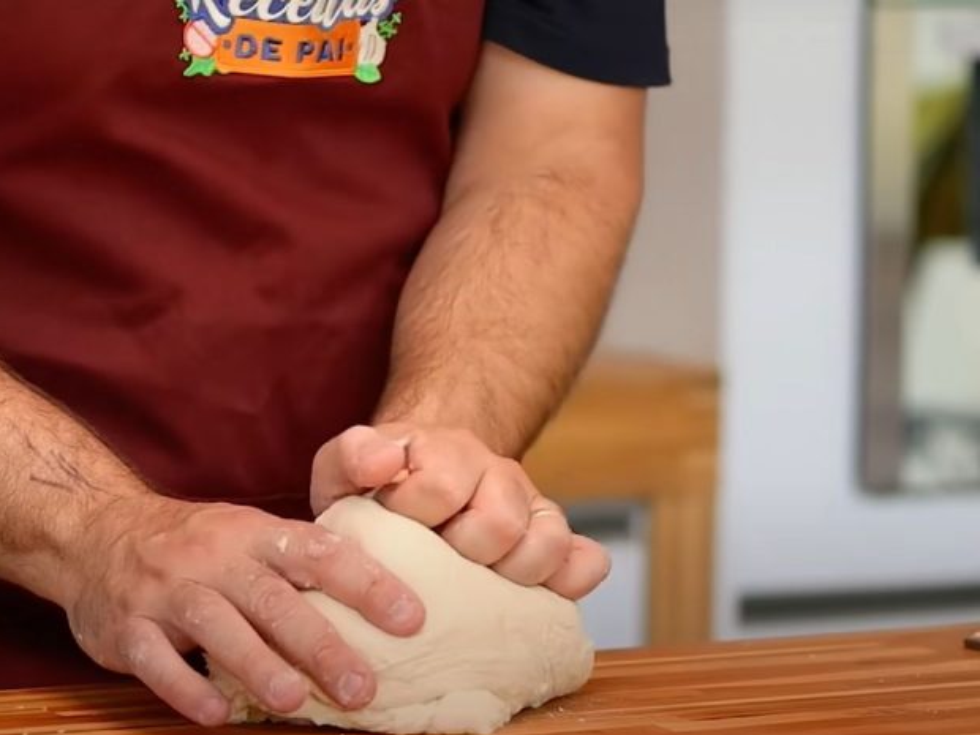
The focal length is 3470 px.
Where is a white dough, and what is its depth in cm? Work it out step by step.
Location: (452, 645)
Opposite edges: (209, 661), (591, 648)
Size in pixels = √((591 - 209)² + (661 - 648)²) = 382 px
Actual size ≈ 19.5 cm
Distance = focal length × actual size / size in pixels = 3470 × 19.5 / 382 = 177.1 cm
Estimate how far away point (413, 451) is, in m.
1.80
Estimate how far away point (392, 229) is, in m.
2.12
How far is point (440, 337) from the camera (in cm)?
206.5
